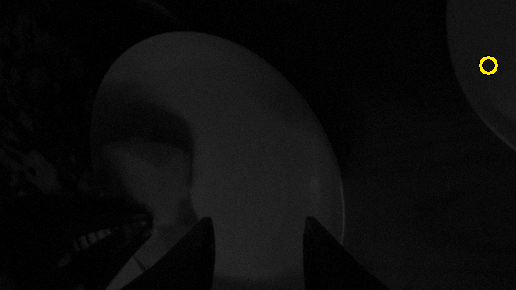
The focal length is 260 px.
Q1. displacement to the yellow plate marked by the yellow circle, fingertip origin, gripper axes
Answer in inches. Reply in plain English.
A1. Relative to the gripper's fingertips, the yellow plate marked by the yellow circle is positioned 4.6 inches to the right, 2.1 inches up and 2.5 inches forward.

